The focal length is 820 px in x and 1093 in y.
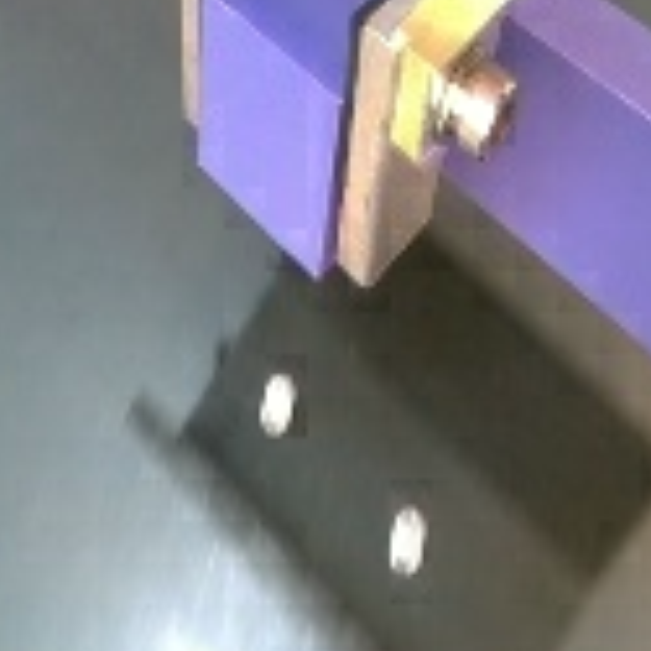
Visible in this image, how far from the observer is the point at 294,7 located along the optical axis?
0.140 m

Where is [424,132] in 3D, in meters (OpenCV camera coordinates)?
(0.014, -0.021, 0.120)

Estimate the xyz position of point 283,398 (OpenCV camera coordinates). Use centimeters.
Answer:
(-1.4, 1.7, 25.6)

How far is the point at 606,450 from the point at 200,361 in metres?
0.131

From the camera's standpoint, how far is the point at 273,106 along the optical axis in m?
0.139

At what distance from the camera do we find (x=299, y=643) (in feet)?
0.833

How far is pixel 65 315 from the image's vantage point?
0.282 meters

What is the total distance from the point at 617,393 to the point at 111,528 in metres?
0.165

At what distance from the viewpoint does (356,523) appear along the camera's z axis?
0.838 feet

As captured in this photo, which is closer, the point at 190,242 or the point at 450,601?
the point at 450,601

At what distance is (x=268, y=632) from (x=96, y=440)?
2.97 inches

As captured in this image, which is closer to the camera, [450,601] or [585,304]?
[450,601]

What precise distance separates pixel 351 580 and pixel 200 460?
5.6 centimetres

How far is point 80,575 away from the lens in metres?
0.262

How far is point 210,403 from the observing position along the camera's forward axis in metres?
0.265

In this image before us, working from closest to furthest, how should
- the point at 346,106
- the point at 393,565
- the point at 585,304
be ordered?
the point at 346,106, the point at 393,565, the point at 585,304

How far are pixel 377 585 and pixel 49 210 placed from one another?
6.03 inches

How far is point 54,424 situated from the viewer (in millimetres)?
274

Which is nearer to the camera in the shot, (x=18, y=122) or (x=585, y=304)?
(x=585, y=304)

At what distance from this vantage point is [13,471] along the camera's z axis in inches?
10.67

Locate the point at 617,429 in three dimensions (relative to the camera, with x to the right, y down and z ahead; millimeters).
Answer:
(90, 24, 261)

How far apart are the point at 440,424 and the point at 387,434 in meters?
0.016

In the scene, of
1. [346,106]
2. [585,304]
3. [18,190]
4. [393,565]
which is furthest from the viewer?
[18,190]
